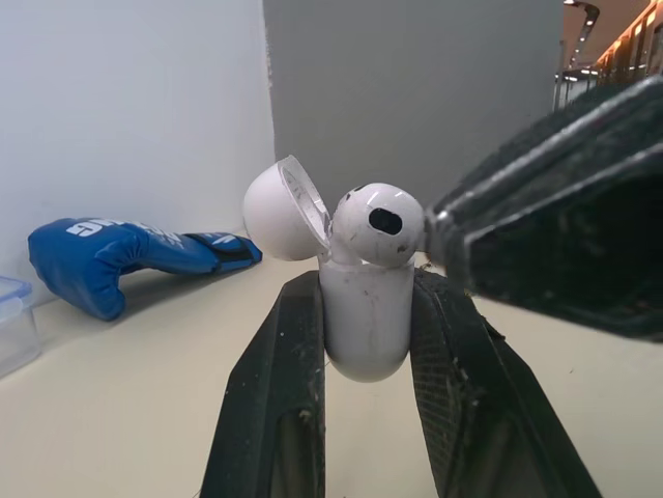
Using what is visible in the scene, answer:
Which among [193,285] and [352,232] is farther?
[193,285]

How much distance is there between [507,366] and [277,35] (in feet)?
2.899

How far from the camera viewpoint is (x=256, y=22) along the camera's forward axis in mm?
806

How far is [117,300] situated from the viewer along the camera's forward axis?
0.451 meters

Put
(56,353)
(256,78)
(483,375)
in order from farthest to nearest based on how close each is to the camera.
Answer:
(256,78) > (56,353) > (483,375)

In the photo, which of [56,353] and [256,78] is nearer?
[56,353]

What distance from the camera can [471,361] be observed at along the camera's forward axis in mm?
63

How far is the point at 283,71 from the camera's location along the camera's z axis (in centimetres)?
82.6

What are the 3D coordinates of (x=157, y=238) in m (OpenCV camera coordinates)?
(-0.208, -0.015, 0.484)

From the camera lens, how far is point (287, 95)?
83.9cm

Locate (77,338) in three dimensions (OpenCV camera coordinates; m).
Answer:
(-0.272, 0.094, 0.430)

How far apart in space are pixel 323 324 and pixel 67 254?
0.454 meters

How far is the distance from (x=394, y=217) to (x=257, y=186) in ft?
0.096

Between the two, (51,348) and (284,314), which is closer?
(284,314)

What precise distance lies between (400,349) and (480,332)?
1.9 cm

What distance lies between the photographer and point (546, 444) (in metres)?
0.055

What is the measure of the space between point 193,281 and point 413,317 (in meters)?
0.535

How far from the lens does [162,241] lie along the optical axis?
1.599 feet

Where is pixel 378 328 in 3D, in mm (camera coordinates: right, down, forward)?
(9, 15, 79)

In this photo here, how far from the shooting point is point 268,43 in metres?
0.825

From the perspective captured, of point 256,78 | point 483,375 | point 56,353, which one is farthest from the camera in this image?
point 256,78

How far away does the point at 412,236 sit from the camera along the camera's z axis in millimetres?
71
